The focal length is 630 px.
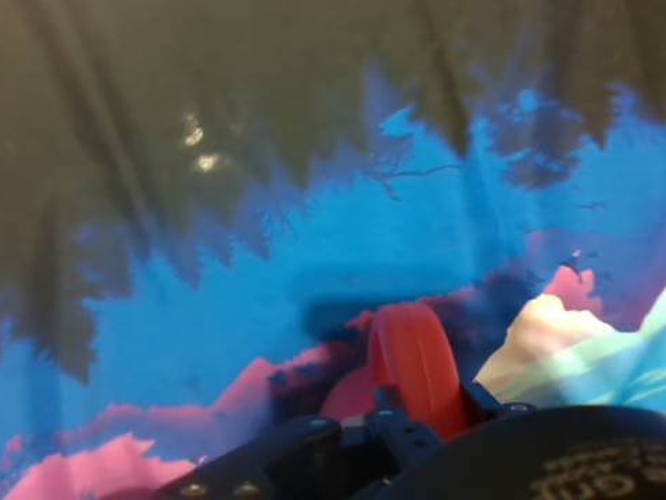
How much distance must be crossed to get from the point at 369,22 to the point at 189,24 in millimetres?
113

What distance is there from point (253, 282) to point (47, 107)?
0.529 ft

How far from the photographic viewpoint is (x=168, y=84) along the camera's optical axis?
1.260ft

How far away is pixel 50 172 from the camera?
1.238ft

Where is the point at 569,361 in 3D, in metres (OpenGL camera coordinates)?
(0.160, -0.076, -0.429)

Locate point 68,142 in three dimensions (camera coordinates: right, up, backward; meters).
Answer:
(-0.159, 0.065, -0.377)

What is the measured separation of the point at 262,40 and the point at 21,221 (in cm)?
18.4

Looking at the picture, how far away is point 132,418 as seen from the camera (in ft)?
1.281

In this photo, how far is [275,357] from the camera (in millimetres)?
402

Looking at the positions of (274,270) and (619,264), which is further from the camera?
(619,264)

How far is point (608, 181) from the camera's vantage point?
0.428m

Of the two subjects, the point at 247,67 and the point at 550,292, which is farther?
the point at 550,292

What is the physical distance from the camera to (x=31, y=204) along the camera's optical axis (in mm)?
377

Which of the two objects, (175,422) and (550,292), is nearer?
(175,422)

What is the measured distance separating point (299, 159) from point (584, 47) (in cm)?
20.5

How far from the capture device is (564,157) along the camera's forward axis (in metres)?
0.423

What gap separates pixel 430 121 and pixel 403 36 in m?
0.057

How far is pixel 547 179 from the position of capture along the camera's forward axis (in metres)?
0.422

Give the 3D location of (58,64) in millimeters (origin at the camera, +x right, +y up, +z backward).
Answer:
(-163, 110, -374)

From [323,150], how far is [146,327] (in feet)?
0.516

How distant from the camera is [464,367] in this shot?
1.373ft
